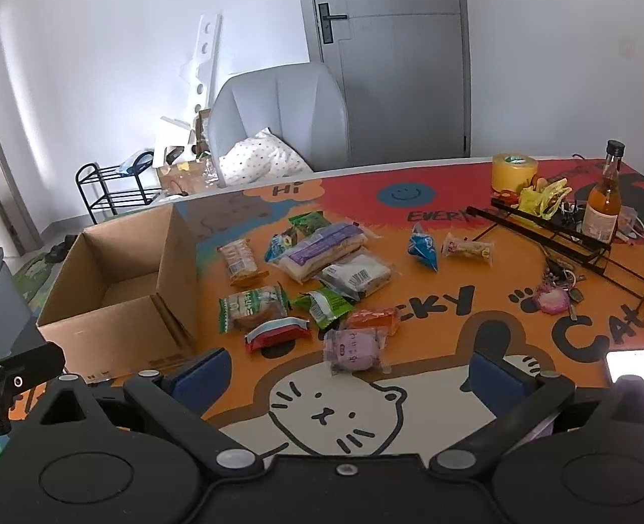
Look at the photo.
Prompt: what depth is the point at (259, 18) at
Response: Its depth is about 6 feet.

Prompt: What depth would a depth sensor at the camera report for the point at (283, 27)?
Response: It's 6 feet away.

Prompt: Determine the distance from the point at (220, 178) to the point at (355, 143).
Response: It's about 4 feet.

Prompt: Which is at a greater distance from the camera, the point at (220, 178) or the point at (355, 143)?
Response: It's the point at (355, 143).

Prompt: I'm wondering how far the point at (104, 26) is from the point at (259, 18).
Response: approx 3 feet

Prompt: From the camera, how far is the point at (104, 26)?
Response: 5 feet.

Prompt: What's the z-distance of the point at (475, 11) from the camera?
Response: The depth is 5 feet.

